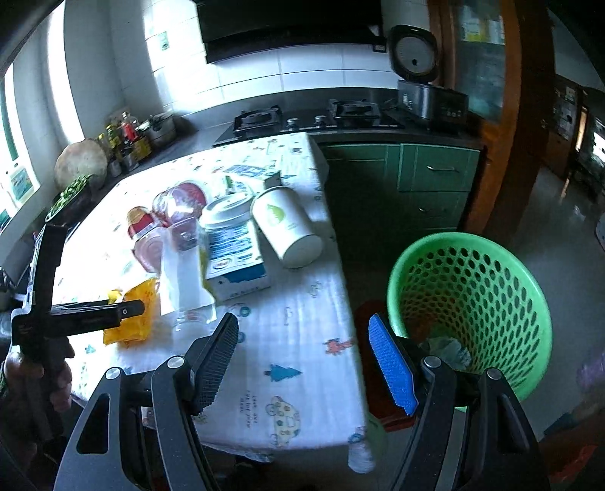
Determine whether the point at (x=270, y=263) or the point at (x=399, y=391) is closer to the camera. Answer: the point at (x=399, y=391)
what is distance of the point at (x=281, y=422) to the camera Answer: 160 mm
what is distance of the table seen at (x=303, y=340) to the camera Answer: 215 mm
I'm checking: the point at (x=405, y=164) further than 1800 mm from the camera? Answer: nope
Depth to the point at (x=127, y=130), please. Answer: 764 mm
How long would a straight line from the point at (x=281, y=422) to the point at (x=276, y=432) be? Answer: 10 mm
